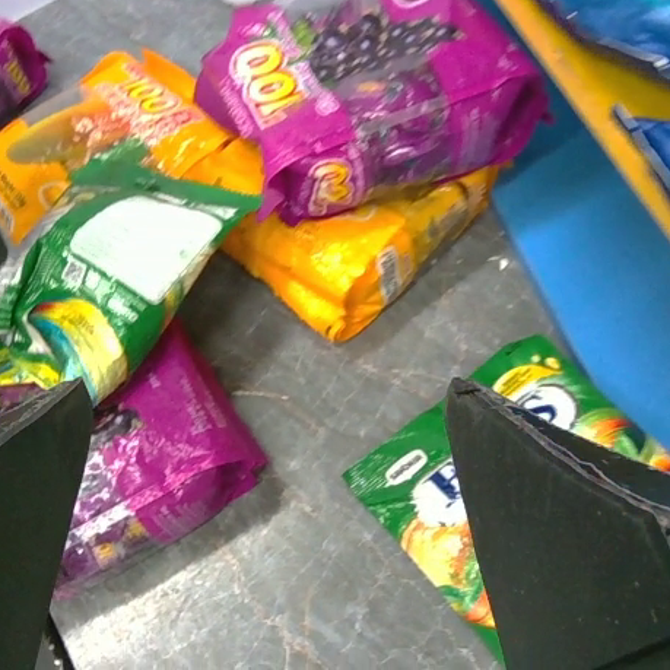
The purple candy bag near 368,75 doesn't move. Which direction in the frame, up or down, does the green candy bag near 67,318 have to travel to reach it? Up.
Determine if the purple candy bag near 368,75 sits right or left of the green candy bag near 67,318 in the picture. Right.
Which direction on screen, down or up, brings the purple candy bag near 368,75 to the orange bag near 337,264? Down.
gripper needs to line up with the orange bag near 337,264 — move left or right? Right.
